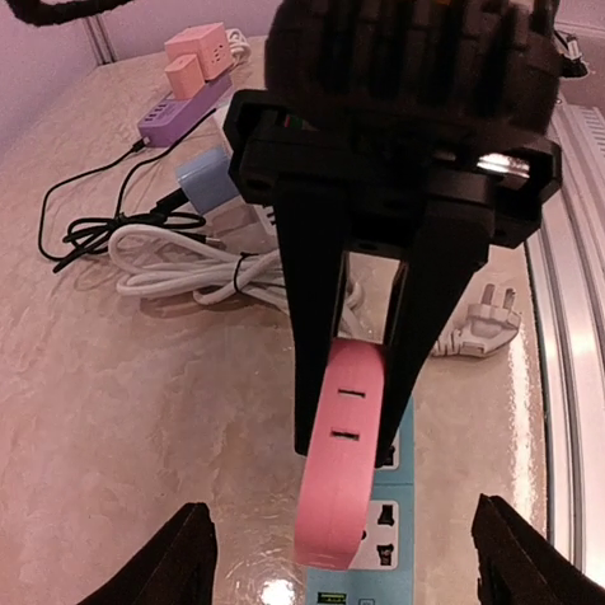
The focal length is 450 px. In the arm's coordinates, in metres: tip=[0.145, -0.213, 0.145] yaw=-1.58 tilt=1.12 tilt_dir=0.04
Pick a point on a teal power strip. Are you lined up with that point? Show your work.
Teal power strip: pixel (328, 586)
Where the gripper would land if lowered vertically: (342, 523)
Error right in the image ≈ -0.020 m
Error up in the image ≈ -0.012 m
Image right, in the arm's axes = (cos(yaw), sin(yaw)) = (cos(-1.58), sin(-1.58)) = (-0.009, -1.000)
Image up, in the arm's axes = (-sin(yaw), cos(yaw)) = (1.000, -0.009)
Move = error right × image right + error up × image up = -0.020 × (-0.009, -1.000) + (-0.012) × (1.000, -0.009) = (-0.012, 0.020) m
Target = tip + move = (0.145, -0.213) + (-0.012, 0.020) = (0.133, -0.193) m
Length of the move = √((-0.012)² + 0.020²) = 0.023 m
Lined up (within 0.02 m)? 0.023 ≥ 0.02, so no
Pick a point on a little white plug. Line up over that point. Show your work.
Little white plug: pixel (492, 326)
Where the gripper would land if lowered vertically: (342, 523)
Error right in the image ≈ 0.079 m
Error up in the image ≈ 0.127 m
Image right, in the arm's axes = (cos(yaw), sin(yaw)) = (cos(-1.58), sin(-1.58)) = (-0.009, -1.000)
Image up, in the arm's axes = (-sin(yaw), cos(yaw)) = (1.000, -0.009)
Move = error right × image right + error up × image up = 0.079 × (-0.009, -1.000) + 0.127 × (1.000, -0.009) = (0.126, -0.080) m
Target = tip + move = (0.145, -0.213) + (0.126, -0.080) = (0.271, -0.293) m
Length of the move = √(0.126² + (-0.080)²) = 0.149 m
Lined up already (within 0.02 m)? 0.149 ≥ 0.02, so no
